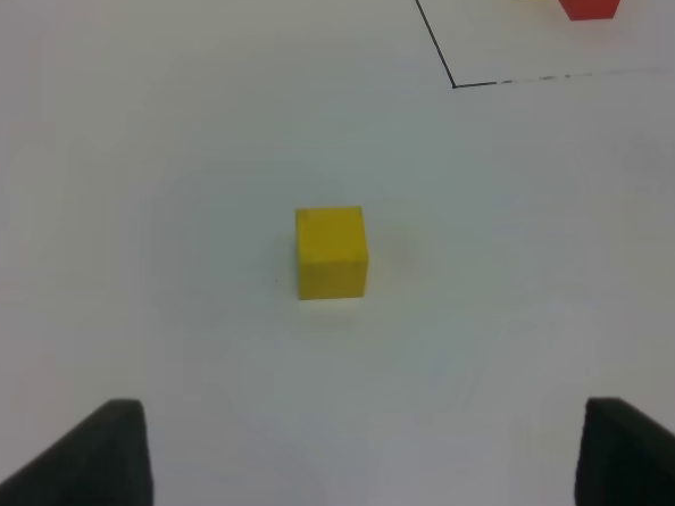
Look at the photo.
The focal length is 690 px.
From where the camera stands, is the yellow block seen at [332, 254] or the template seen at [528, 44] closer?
the yellow block
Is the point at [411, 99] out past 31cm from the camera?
yes
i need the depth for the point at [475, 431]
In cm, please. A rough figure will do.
36cm
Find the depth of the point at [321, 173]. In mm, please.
474mm
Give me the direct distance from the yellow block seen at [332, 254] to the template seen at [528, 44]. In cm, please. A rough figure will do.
30cm
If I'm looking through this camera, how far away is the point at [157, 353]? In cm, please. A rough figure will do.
38cm
